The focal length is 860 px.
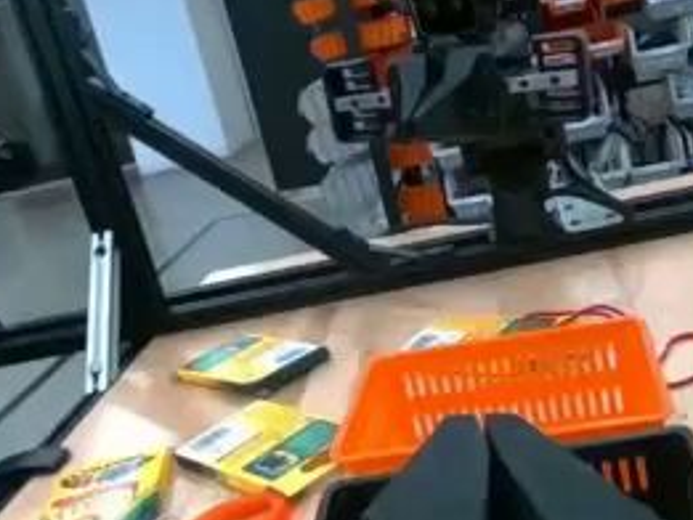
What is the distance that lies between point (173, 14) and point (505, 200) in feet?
11.798

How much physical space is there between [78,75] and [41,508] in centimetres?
38.3

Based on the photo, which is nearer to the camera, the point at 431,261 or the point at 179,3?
the point at 431,261

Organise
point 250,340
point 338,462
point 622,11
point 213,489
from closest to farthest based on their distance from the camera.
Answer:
point 338,462 → point 213,489 → point 250,340 → point 622,11

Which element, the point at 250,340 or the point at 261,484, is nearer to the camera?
the point at 261,484

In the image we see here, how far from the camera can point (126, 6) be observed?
13.407 feet

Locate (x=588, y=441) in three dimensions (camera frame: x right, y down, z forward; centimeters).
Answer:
(10.1, 7.6, 35.2)

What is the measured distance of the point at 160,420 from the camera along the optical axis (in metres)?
0.635

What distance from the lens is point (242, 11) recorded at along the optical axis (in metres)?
3.581

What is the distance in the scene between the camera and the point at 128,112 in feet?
2.534

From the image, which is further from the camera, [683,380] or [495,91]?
[495,91]

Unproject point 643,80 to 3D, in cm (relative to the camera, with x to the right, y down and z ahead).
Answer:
(85.1, -50.9, 244.1)

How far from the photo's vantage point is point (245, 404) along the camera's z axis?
2.044 ft

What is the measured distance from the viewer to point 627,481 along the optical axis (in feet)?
1.141

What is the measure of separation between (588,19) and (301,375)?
2.084 meters

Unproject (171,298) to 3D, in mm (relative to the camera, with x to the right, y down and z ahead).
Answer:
(-171, 39, 854)

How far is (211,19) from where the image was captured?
4.057 metres

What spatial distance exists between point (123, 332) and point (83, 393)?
10.9 centimetres

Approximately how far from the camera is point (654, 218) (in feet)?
2.439

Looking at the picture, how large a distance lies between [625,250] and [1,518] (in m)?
0.524

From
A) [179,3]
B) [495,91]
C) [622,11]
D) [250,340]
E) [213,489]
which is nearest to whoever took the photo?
[213,489]

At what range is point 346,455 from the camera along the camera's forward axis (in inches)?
15.90

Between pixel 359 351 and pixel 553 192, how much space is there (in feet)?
0.784
